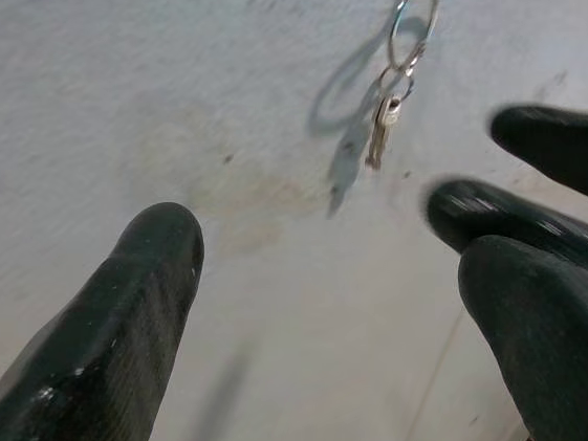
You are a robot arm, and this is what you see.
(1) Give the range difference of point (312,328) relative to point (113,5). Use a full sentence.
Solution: Along the viewing axis, point (312,328) lies beyond point (113,5) by 14.2 centimeters.
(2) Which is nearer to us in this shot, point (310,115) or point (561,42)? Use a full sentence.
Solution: Between point (310,115) and point (561,42), the lens is nearest to point (310,115).
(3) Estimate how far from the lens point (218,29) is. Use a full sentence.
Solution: Point (218,29) appears at a camera distance of 15.7 centimeters.
